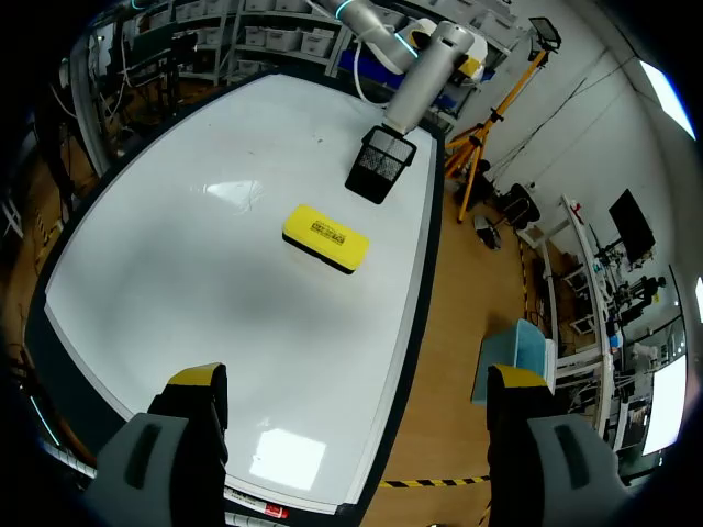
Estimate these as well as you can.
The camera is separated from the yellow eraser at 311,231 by 29.1 centimeters.
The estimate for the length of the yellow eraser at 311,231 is 11.2 centimeters.
